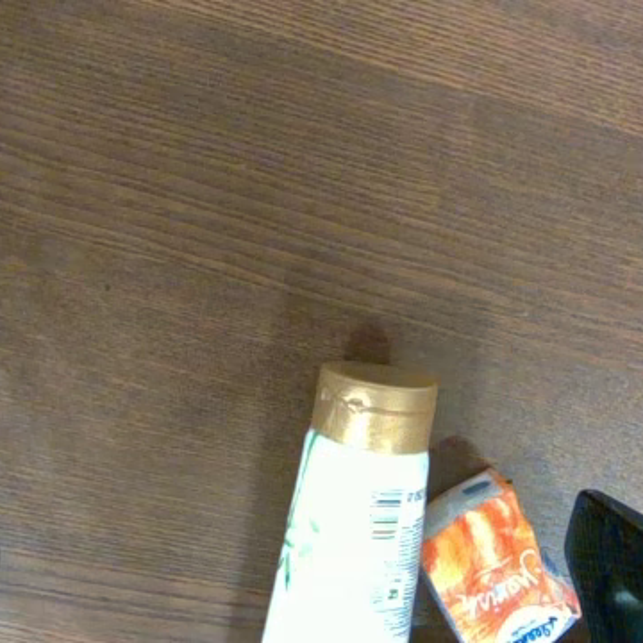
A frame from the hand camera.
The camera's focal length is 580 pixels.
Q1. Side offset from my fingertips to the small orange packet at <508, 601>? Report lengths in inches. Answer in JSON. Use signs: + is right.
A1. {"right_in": 3.7}

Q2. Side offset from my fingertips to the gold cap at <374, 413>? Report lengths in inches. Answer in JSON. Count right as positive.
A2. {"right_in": 1.3}

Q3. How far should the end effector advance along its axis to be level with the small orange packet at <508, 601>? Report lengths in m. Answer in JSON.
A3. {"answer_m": 0.096}

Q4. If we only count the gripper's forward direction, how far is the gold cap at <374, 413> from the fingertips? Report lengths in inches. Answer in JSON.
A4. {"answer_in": 4.3}

